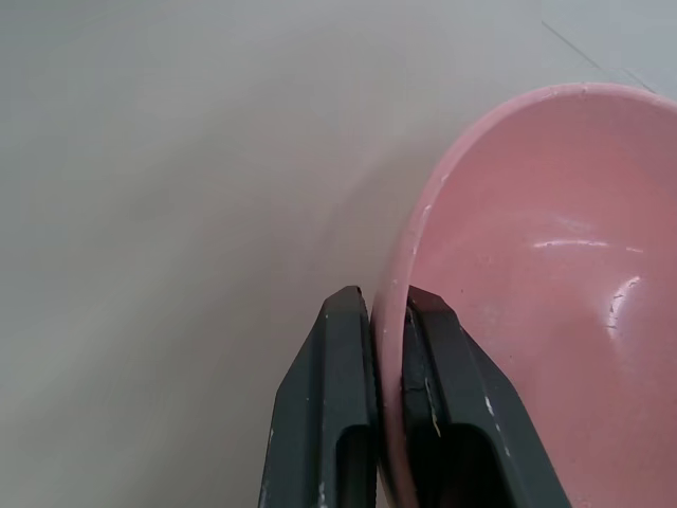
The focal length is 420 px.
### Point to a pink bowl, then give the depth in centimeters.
[528, 275], 12.4 centimeters

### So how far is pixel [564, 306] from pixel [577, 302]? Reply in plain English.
Looks like 0.5 centimeters.

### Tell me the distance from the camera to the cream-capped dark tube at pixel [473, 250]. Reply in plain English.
I can't tell, because I don't see any cream-capped dark tube.

